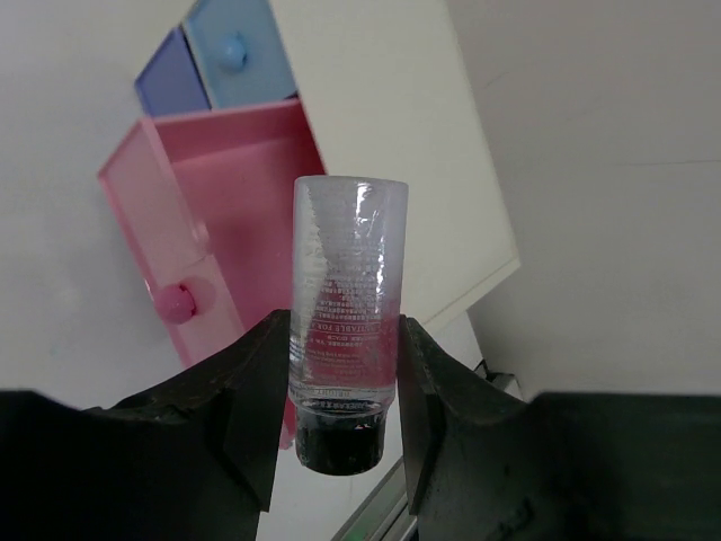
Estimate how far from the lens the black-capped bottle at pixel (x=345, y=299) is. Answer in a sentence.
Answer: In this image, the depth of the black-capped bottle at pixel (x=345, y=299) is roughly 12.0 centimeters.
Is the pink drawer at pixel (x=242, y=186) nearer than 60 centimeters to the camera or not?
Answer: yes
Out of the point at (x=70, y=377) and the point at (x=392, y=339), which is closer in? Answer in a sentence.
Answer: Comparing how far the point at (x=70, y=377) and the point at (x=392, y=339) are from the camera, the nearer is the point at (x=392, y=339).
camera to the point at (x=611, y=86) longer than camera to the point at (x=279, y=92)?
Answer: yes
quick q: the point at (x=355, y=282) under 20 centimeters from the cam?
Answer: yes
From the camera, how far is the point at (x=38, y=370)? Answer in a sentence.
Answer: From the viewpoint of this photo, the point at (x=38, y=370) is 25.9 centimeters away.
